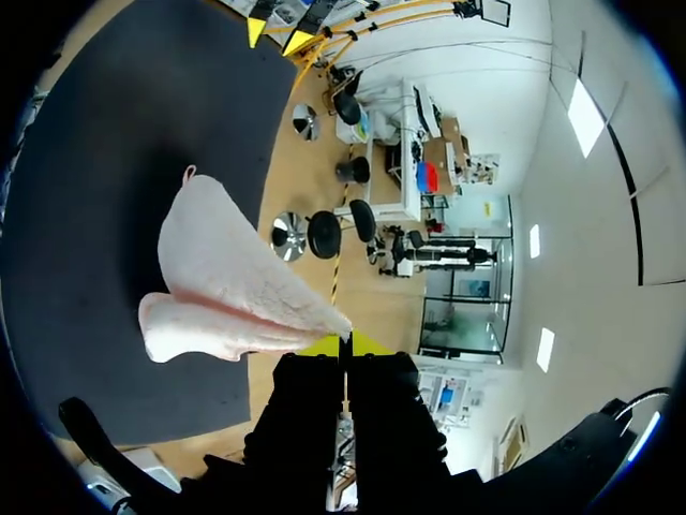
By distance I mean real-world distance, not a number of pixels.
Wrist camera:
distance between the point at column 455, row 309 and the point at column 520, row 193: 3.04 meters
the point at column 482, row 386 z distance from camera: 2.80 meters
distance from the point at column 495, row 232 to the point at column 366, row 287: 3.61 meters
